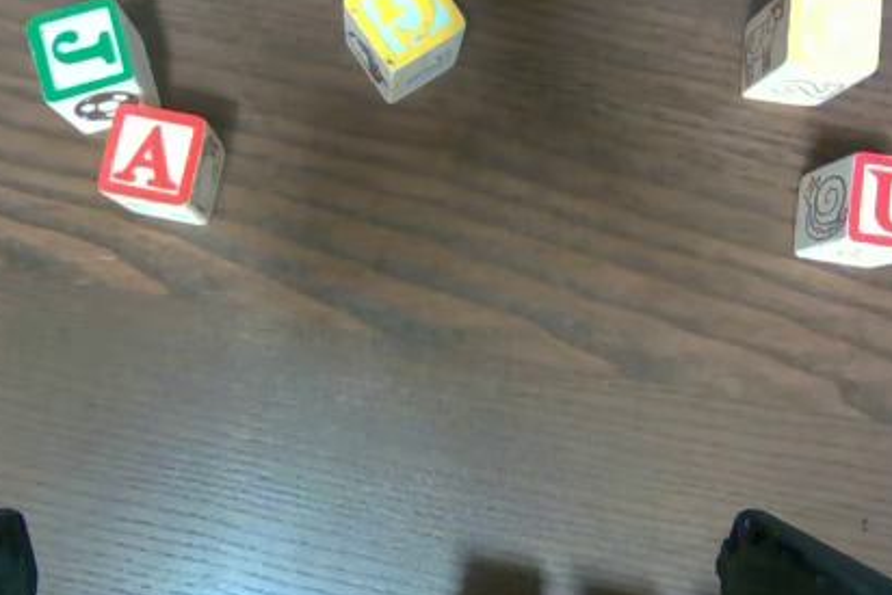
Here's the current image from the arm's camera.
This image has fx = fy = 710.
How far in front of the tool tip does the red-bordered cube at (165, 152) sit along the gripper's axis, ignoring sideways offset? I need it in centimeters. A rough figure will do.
15 centimeters
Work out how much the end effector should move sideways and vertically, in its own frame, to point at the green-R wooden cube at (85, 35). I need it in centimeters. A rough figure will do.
left by 9 centimeters; up by 5 centimeters
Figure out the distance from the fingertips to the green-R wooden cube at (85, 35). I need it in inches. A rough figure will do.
8 inches
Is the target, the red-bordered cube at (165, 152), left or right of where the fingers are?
left
